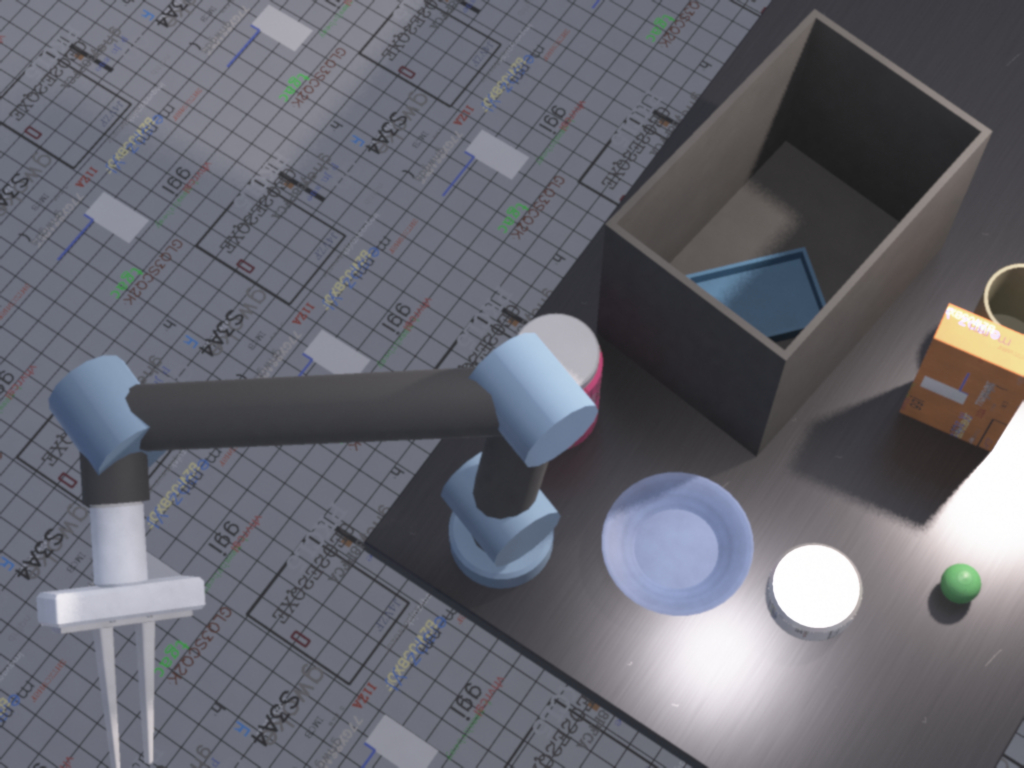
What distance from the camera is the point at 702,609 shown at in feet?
5.643

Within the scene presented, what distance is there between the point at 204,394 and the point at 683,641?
50.0cm

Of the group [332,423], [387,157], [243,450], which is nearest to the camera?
[332,423]

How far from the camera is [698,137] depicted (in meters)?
1.691

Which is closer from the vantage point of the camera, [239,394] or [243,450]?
[239,394]

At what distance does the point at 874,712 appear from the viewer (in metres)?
1.701

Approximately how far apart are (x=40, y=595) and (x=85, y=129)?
134.0cm

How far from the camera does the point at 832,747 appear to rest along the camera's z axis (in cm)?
168.8

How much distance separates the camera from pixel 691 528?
176.9 centimetres

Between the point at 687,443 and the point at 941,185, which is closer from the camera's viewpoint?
the point at 941,185

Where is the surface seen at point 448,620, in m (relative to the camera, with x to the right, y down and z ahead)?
(-0.083, 0.307, 2.458)

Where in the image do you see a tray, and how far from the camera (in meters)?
(768, 292), 1.866 meters

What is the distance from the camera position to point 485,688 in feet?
7.943

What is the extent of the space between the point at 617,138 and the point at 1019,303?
3.354ft

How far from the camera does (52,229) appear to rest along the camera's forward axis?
269.6 cm

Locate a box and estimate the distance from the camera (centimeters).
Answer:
(969, 379), 170.1 centimeters

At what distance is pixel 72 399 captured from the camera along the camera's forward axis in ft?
5.138

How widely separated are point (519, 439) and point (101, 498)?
1.175ft

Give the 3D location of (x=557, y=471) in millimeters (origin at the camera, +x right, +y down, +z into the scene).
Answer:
(43, 83, 1797)
